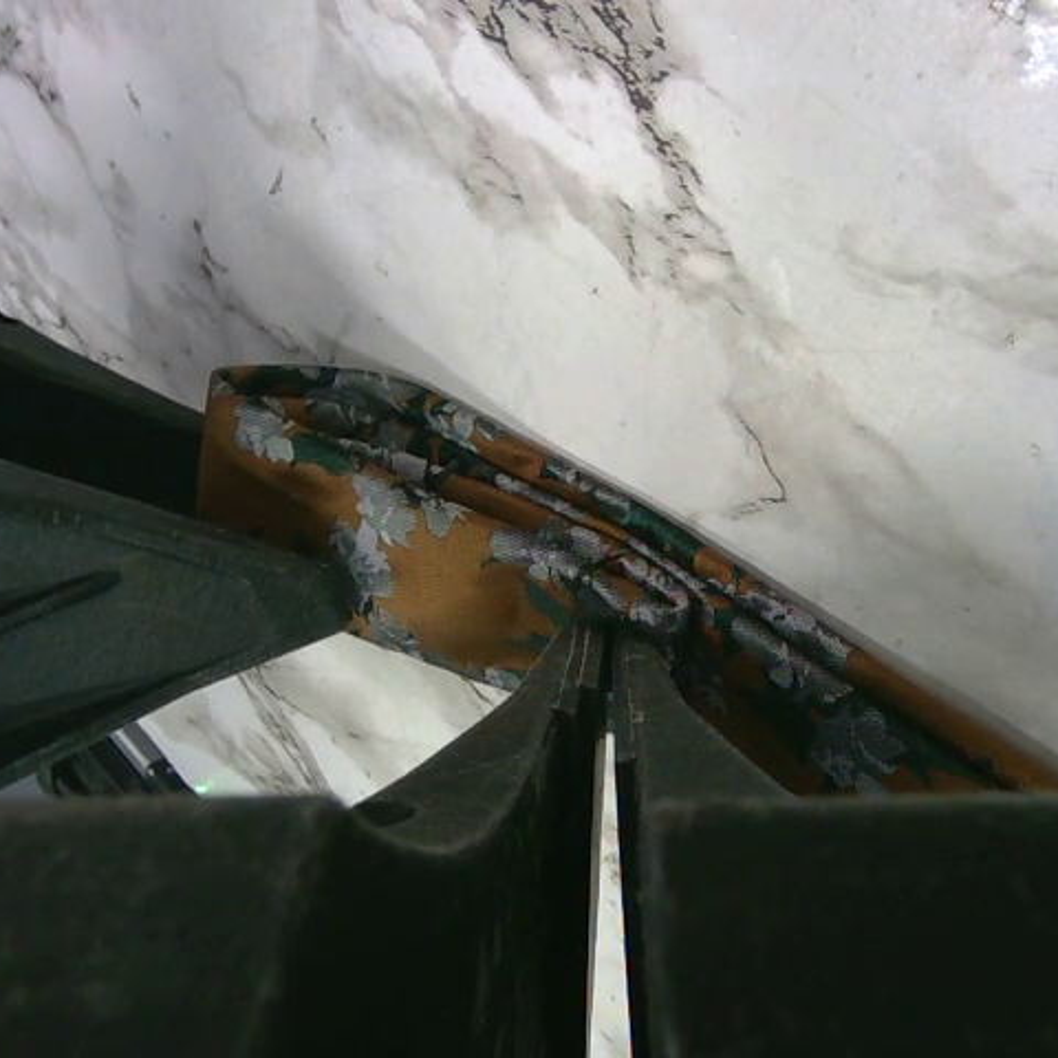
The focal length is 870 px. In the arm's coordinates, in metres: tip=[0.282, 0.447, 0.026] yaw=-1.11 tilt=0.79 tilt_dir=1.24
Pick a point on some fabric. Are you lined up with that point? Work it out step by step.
Fabric: pixel (474, 541)
Where the gripper would land if lowered straight down: (647, 624)
Offset right in the picture ~ -0.019 m
Offset up in the picture ~ 0.020 m
Picture right, in the arm's axes = (cos(yaw), sin(yaw)) = (cos(-1.11), sin(-1.11)) = (0.445, -0.896)
Picture up, in the arm's axes = (-sin(yaw), cos(yaw)) = (0.896, 0.445)
Move = offset right * picture right + offset up * picture up = -0.019 * (0.445, -0.896) + 0.020 * (0.896, 0.445) = (0.009, 0.026) m
Goal = tip + move = (0.282, 0.447) + (0.009, 0.026) = (0.291, 0.473) m
Distance to move = sqrt(0.009**2 + 0.026**2) = 0.028 m
Lined up (within 0.02 m)? 0.028 >= 0.02, so no
